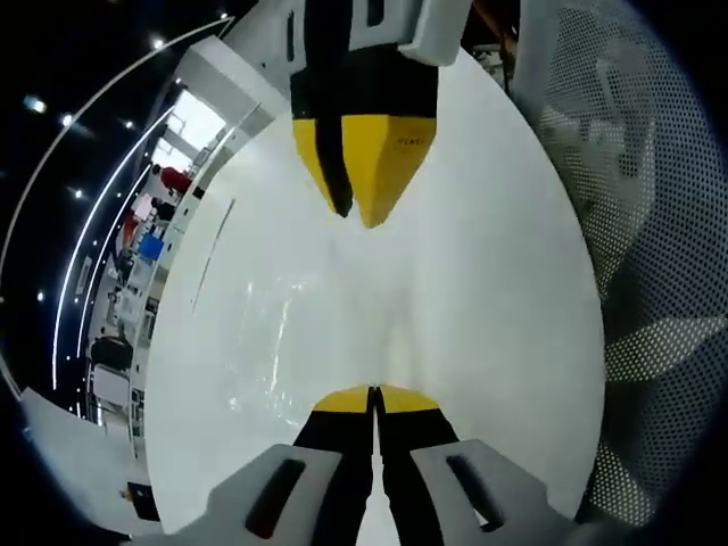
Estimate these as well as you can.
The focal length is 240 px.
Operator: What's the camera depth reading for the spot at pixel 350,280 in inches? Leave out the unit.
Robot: 7.8
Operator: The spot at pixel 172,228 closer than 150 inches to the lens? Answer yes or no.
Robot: Yes
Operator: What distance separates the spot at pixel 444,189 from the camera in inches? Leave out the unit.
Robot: 7.3
